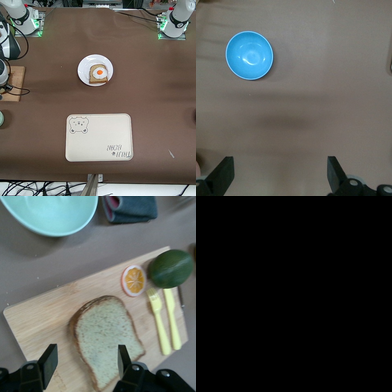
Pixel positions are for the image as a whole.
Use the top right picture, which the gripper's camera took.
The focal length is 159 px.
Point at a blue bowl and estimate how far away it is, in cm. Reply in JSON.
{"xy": [249, 55], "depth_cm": 49.2}
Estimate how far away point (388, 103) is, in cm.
55.1
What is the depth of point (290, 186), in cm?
61.6
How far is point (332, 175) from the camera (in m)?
0.13
